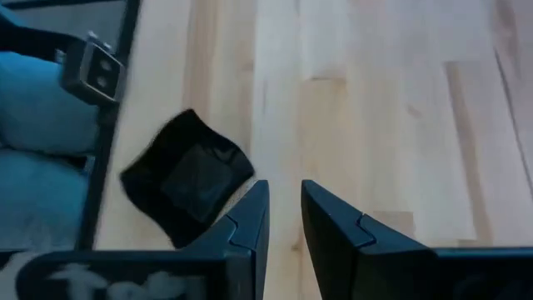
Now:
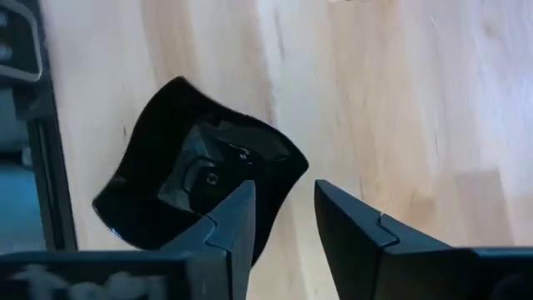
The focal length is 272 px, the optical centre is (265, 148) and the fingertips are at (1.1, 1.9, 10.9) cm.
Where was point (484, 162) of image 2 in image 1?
[401, 205]
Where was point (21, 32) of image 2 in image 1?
[114, 75]
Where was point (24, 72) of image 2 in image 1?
[108, 96]
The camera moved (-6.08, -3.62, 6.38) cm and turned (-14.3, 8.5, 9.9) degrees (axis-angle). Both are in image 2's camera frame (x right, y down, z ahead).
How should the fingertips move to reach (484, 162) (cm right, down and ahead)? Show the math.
In image 1: (401, 205)
Lens distortion: small
With the camera's turn undone = (401, 205) rotated by (14.3, -8.5, -9.9) degrees = (354, 116)
Disparity in x = 354 - 484 = -130 px
Pixels from centre = 354 - 265 = 89 px
Depth = (focal length · move right - pixels from centre · move ahead) / disparity = (272 · (-6.08) - 89 · 6.38) / (-130) = (-1653.76 - 567.82) / (-130) = -2221.58 / (-130) = 17.1 cm
Right of the camera ≈ 14.0 cm
Down from the camera ≈ 0.9 cm
From the fingertips = (right, down, depth) - fingertips = (14.0, 0.9, 17.1) - (1.1, 1.9, 10.9) = (12.9, -1.0, 6.2) cm
Would closing now pinch that exact spot? no
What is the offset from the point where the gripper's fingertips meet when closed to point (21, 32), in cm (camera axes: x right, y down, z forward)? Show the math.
In image 1: (114, 75)
Lens distortion: small
With the camera's turn undone = (114, 75) rotated by (14.3, -8.5, -9.9) degrees = (17, 21)
Disparity in y = 21 - 32 = -11 px
Pixels from centre = 21 - 148 = -127 px
Depth = (focal length · move down - pixels from centre · move ahead) / disparity = (272 · (-3.62) - (-127) · 6.38) / (-11) = (-984.64 - (-810.26)) / (-11) = -174.38 / (-11) = 15.9 cm
Right of the camera ≈ -14.5 cm
Down from the camera ≈ -6.9 cm
From the fingertips = (right, down, depth) - fingertips = (-14.5, -6.9, 15.9) - (1.1, 1.9, 10.9) = (-15.6, -8.8, 5.0) cm
Would closing now pinch that exact spot? no
